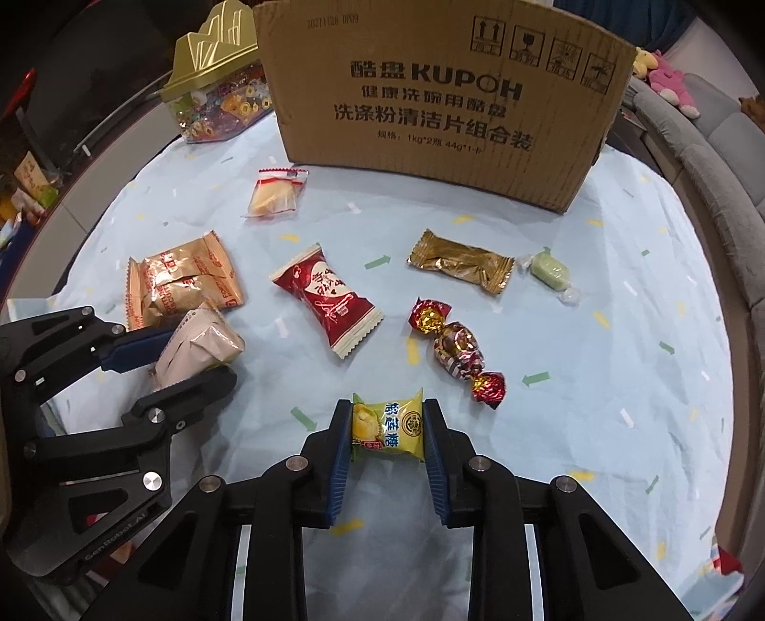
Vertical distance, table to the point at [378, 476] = 0mm
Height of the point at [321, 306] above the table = 16mm
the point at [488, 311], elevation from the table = 0mm
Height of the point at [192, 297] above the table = 22mm
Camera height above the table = 139mm
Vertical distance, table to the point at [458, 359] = 15mm
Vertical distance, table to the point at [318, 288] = 17mm
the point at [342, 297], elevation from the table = 16mm
